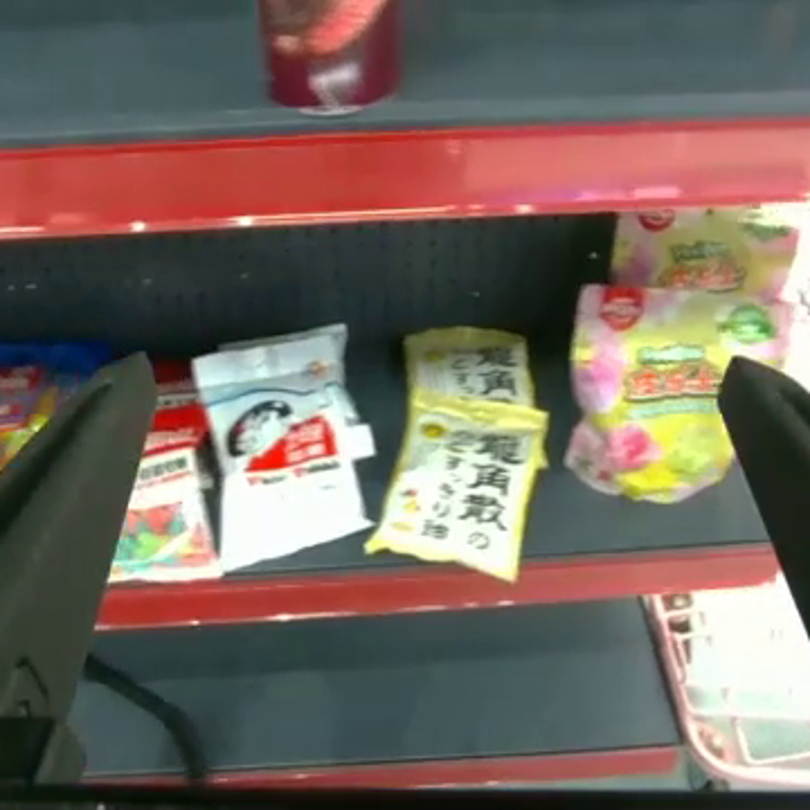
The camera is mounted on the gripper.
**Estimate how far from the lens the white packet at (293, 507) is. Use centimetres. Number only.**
67

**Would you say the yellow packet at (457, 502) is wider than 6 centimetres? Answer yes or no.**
yes

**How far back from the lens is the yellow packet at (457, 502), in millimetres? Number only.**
668

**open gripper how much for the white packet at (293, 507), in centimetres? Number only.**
12

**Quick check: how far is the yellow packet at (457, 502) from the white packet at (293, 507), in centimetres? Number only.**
15

